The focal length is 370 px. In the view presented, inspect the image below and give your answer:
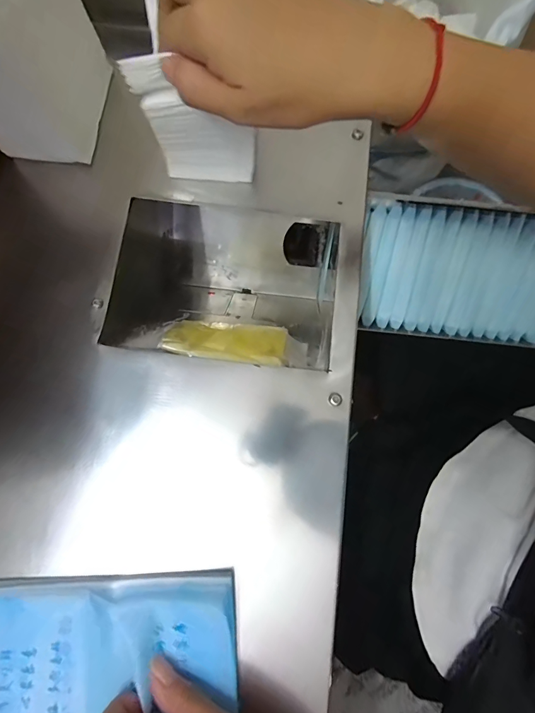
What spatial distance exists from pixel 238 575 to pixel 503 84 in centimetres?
49.2

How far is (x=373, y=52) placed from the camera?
176mm

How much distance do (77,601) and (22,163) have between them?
33.8 cm

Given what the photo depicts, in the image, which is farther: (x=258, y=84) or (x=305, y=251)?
(x=305, y=251)

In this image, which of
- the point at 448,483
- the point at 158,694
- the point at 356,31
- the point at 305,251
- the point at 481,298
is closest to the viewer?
the point at 356,31

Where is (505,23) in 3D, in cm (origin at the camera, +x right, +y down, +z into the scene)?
(30.8, -43.2, 47.4)

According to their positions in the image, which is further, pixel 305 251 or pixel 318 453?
pixel 318 453

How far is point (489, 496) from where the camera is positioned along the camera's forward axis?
1.018 feet

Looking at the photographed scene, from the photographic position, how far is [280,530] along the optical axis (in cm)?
48.0

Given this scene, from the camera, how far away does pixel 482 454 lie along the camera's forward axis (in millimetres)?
328

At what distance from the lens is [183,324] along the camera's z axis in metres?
0.320

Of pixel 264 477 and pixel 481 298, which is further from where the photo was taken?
pixel 264 477

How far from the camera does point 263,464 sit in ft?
1.660

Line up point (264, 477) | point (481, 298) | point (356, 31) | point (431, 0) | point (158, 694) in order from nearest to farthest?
1. point (356, 31)
2. point (158, 694)
3. point (481, 298)
4. point (264, 477)
5. point (431, 0)

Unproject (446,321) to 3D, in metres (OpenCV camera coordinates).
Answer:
(0.186, -0.036, 0.382)

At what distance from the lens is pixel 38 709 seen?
0.718ft

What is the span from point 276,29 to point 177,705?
35.5 cm

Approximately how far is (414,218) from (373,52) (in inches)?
7.35

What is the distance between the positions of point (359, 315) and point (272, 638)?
0.369 meters

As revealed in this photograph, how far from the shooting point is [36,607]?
8.94 inches

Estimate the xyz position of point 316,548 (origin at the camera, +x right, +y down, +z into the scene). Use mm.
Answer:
(64, 252, 483)

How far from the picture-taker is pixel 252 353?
0.966 ft

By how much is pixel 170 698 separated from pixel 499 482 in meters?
0.285
